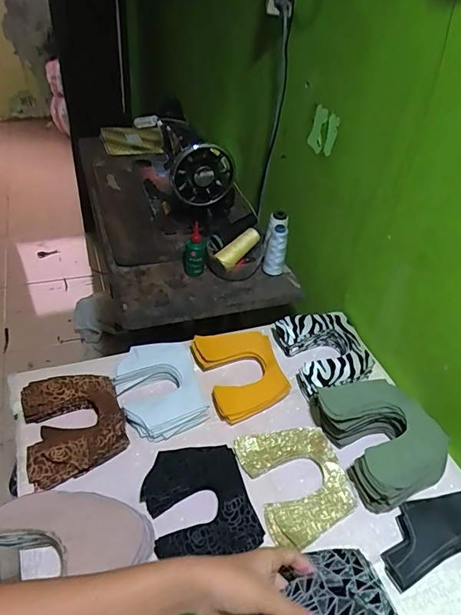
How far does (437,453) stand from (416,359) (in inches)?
6.80

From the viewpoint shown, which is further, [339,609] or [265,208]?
[265,208]

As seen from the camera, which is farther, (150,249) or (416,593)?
(150,249)

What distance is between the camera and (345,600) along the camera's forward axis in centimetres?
40.7

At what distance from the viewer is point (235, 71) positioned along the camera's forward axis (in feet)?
4.110

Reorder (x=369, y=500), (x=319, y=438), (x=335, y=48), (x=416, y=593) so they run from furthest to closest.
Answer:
1. (x=335, y=48)
2. (x=319, y=438)
3. (x=369, y=500)
4. (x=416, y=593)

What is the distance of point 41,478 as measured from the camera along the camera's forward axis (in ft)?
1.936

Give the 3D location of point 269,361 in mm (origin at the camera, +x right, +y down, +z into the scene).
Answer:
(65, 90, 743)

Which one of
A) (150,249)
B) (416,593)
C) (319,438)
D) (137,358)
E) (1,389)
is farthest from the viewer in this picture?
(1,389)

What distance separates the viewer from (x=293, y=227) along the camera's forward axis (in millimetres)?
1041

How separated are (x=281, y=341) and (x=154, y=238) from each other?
432mm

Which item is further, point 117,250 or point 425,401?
point 117,250

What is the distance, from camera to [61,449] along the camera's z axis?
599 mm

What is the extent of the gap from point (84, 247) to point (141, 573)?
6.556ft

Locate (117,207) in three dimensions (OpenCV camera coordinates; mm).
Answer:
(-278, -247, 1096)

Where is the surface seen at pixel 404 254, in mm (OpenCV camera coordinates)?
(284, -87, 722)

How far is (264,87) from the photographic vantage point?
1.217 meters

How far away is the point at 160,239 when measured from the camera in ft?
3.399

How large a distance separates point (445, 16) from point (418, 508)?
2.122ft

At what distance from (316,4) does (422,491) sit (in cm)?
89.4

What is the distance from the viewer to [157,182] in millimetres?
1212

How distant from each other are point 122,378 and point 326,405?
31.8 cm

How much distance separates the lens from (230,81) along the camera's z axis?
4.157ft
